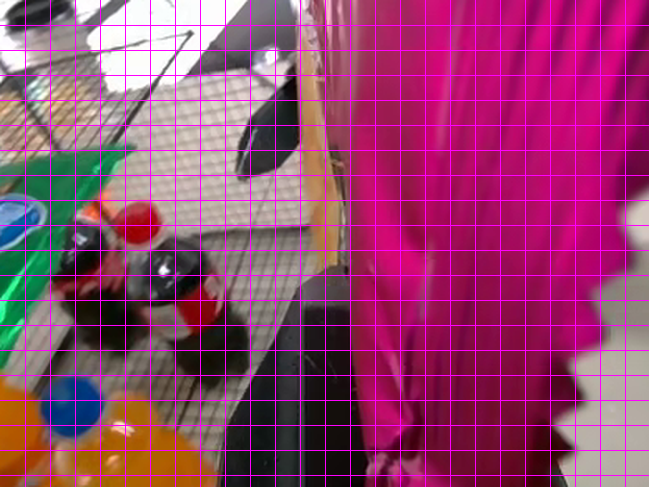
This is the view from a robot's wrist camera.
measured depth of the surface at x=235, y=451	71 millimeters
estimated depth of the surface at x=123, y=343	519 millimeters
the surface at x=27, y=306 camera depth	262 millimeters
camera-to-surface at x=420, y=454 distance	61 millimeters
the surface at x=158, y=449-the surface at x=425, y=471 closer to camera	the surface at x=425, y=471
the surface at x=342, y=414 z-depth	67 millimeters
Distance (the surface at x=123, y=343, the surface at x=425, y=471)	493 millimeters
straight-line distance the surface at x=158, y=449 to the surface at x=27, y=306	118 millimeters
